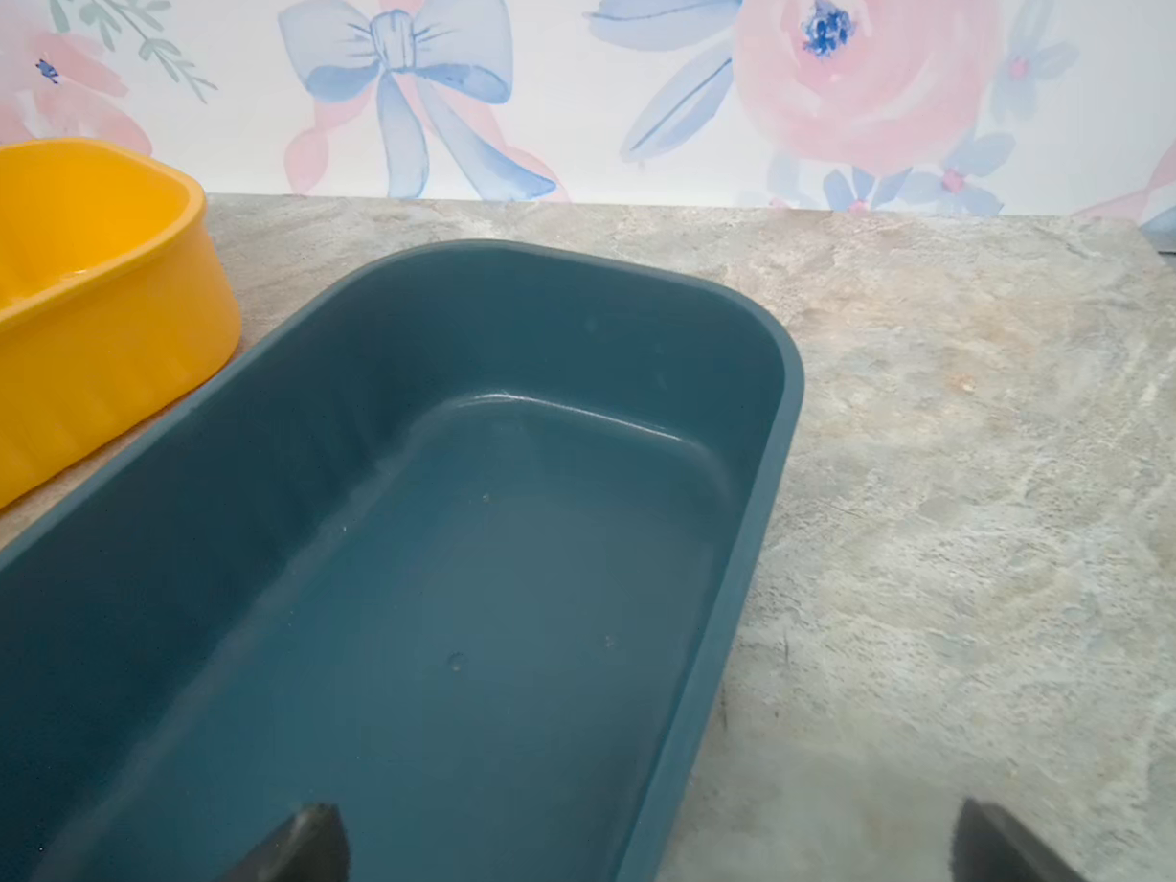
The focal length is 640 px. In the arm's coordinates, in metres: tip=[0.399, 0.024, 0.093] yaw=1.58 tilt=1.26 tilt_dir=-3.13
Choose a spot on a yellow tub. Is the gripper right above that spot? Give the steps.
Yellow tub: at (31, 307)
Going straight down, the gripper lands at: (645, 868)
Offset right in the picture ≈ -0.209 m
Offset up in the picture ≈ 0.165 m
Picture right, in the arm's axes = (cos(yaw), sin(yaw)) = (cos(1.58), sin(1.58)) = (-0.009, 1.000)
Picture up, in the arm's axes = (-sin(yaw), cos(yaw)) = (-1.000, -0.009)
Move = offset right × picture right + offset up × picture up = -0.209 × (-0.009, 1.000) + 0.165 × (-1.000, -0.009) = (-0.163, -0.210) m
Target = tip + move = (0.399, 0.024) + (-0.163, -0.210) = (0.236, -0.186) m
Distance to move = √((-0.163)² + (-0.210)²) = 0.266 m
Lined up (within 0.02 m)? 0.266 ≥ 0.02, so no
